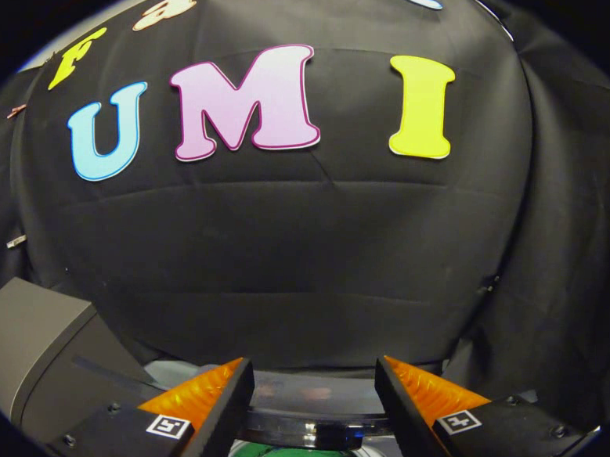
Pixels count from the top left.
Okay, the spot at pixel column 391, row 152 versus the spot at pixel column 212, row 304: which one's closer to the camera? The spot at pixel column 391, row 152
Okay, the spot at pixel column 141, row 347 versus the spot at pixel column 471, row 120: which one's closer to the camera? The spot at pixel column 471, row 120
Okay, the spot at pixel column 173, row 286 versus the spot at pixel column 344, row 111: which one's closer to the camera? The spot at pixel column 344, row 111
Is the spot at pixel column 226, row 113 more distant from the camera than 120 cm? (Y/N) N
Distance between the spot at pixel column 141, row 347 and the spot at pixel column 391, row 152 please
Give it in centimetres. Roughly is fine. Approx. 131 cm
